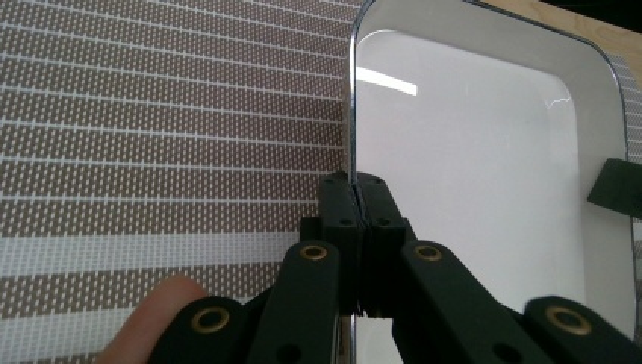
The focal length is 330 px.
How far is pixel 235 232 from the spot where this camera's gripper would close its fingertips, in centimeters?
4.3

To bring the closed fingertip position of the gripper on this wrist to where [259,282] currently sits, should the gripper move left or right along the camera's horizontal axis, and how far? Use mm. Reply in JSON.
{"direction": "left", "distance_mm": 32}

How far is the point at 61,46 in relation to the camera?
120 mm

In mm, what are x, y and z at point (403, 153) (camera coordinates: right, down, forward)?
(38, -13, 150)

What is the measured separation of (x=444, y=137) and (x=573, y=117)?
0.263 feet

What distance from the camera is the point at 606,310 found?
0.154 meters

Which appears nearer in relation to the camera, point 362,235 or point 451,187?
point 362,235

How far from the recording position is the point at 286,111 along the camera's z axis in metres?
0.146

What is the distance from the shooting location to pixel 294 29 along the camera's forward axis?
163 mm

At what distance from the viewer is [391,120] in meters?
0.153

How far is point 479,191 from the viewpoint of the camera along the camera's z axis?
0.525 ft

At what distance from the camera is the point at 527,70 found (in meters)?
0.182

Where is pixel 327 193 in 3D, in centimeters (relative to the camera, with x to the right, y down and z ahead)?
(0.2, 0.3, 9.3)

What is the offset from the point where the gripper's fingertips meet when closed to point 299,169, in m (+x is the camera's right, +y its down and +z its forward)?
(-0.019, -0.013, 0.024)

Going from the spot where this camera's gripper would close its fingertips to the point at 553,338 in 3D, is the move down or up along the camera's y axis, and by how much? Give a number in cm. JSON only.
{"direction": "down", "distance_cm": 1.7}

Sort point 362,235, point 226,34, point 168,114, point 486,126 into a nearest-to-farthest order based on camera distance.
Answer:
1. point 362,235
2. point 168,114
3. point 226,34
4. point 486,126

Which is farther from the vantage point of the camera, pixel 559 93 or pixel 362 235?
pixel 559 93

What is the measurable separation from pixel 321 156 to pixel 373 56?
58 millimetres

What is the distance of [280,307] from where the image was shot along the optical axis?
2.20 inches

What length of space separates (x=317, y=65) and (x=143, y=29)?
0.250 ft

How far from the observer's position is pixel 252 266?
11.8cm

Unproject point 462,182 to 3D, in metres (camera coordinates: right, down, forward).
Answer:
(0.068, 0.000, 0.158)

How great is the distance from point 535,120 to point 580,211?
53 mm

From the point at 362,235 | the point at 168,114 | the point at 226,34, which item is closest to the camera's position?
the point at 362,235

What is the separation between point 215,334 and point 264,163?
87 millimetres

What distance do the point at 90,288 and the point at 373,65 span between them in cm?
14.3

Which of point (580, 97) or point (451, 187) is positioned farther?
point (580, 97)
